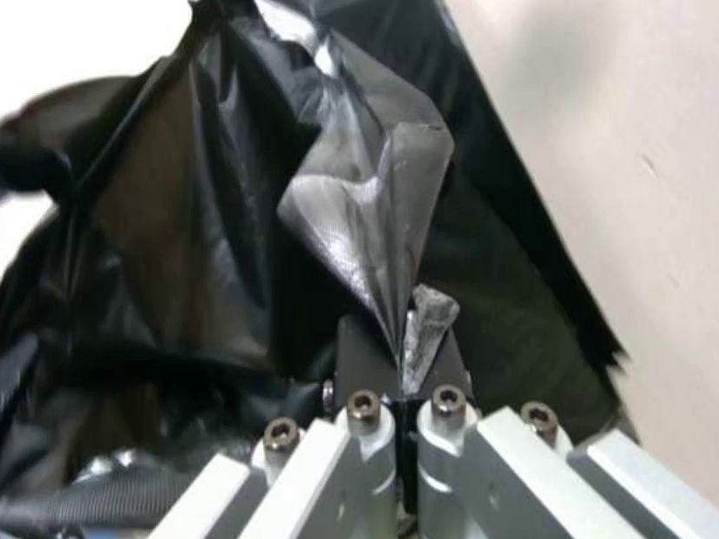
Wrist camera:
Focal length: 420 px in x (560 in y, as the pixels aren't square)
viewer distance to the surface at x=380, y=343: 0.11 m
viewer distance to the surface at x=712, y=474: 0.41 m
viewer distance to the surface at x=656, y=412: 0.41 m
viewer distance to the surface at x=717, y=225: 0.35 m
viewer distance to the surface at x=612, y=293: 0.38 m
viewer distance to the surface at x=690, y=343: 0.38 m
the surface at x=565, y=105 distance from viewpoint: 0.35 m
